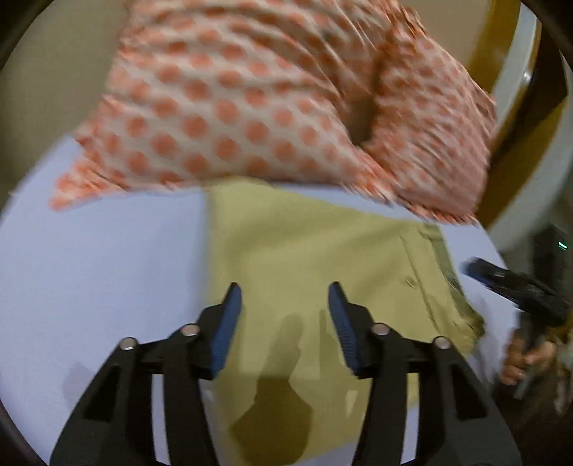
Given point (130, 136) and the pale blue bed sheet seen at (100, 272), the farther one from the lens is point (130, 136).
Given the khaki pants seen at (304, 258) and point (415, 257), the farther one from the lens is point (415, 257).
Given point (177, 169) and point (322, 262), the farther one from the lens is point (177, 169).
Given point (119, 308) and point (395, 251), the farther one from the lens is point (395, 251).
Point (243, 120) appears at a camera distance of 9.5 inches.
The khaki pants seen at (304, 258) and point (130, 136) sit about 9.9 inches from each other.
